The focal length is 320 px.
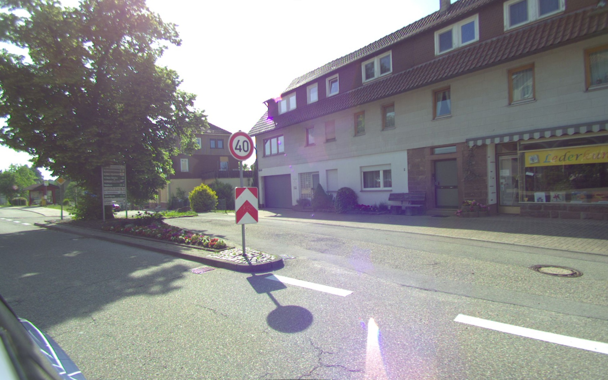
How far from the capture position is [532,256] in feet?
20.3

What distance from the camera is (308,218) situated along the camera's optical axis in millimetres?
16320

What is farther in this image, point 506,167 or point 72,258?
point 506,167

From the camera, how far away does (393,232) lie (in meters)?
9.97

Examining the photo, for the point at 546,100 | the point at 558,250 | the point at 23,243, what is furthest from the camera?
the point at 23,243

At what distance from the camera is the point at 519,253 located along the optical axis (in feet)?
21.3

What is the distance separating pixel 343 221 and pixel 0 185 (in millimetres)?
63487

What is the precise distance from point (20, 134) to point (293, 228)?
14328 mm

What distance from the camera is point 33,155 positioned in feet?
53.2

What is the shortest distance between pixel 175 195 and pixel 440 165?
38358 millimetres

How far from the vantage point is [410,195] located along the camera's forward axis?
14.2m

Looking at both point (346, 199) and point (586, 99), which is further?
point (346, 199)

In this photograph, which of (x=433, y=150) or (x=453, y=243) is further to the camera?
(x=433, y=150)

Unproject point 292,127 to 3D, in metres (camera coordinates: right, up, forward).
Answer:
(-0.47, 3.90, 20.47)

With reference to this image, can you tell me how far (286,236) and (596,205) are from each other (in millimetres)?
9529

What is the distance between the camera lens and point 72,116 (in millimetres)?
15165

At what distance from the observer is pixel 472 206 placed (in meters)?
12.0

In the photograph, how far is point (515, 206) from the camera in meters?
11.8

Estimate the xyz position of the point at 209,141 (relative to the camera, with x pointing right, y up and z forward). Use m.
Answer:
(-13.35, 6.84, 46.84)

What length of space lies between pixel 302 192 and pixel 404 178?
7660 millimetres

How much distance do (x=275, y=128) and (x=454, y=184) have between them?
497 inches

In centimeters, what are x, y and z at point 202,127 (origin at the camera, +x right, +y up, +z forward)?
(-495, 305, 1617)

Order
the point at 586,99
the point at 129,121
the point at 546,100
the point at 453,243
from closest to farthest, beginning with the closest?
the point at 453,243 < the point at 586,99 < the point at 546,100 < the point at 129,121
